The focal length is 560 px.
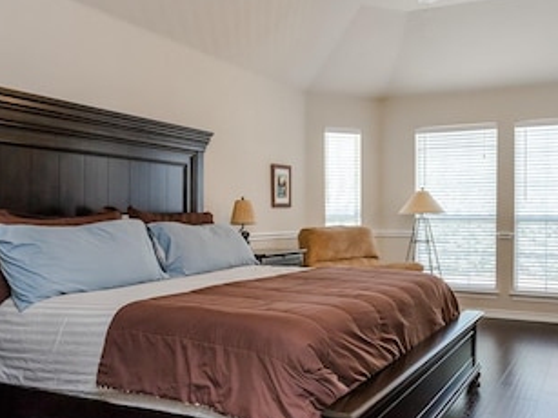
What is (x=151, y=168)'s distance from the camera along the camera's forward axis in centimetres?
432

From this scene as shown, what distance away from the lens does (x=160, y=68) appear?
454 cm

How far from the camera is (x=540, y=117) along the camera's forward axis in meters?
5.79

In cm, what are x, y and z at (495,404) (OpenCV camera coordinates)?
(132, 118, 325)

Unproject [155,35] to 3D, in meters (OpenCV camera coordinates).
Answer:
(-0.93, -1.33, 4.46)

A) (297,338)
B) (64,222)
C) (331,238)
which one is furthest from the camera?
(331,238)

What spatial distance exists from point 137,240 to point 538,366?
303cm

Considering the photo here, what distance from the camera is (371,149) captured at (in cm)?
669

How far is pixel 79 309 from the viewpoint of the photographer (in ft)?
8.36

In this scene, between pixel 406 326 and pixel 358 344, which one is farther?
pixel 406 326

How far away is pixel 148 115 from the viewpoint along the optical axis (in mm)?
4435

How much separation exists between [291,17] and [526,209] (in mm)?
3195

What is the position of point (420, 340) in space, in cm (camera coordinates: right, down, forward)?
(74, 69, 283)

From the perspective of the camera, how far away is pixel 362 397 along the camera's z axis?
2046 mm

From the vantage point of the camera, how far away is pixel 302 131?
630 centimetres

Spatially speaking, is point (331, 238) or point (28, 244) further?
point (331, 238)

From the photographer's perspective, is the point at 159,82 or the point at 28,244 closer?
the point at 28,244

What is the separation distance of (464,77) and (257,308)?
462 centimetres

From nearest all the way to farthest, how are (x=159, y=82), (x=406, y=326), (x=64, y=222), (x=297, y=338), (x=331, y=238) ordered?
1. (x=297, y=338)
2. (x=406, y=326)
3. (x=64, y=222)
4. (x=159, y=82)
5. (x=331, y=238)

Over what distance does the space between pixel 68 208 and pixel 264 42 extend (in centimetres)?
247

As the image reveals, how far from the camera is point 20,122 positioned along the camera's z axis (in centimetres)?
339

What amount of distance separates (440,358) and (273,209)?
3250 mm

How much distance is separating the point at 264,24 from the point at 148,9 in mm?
1149
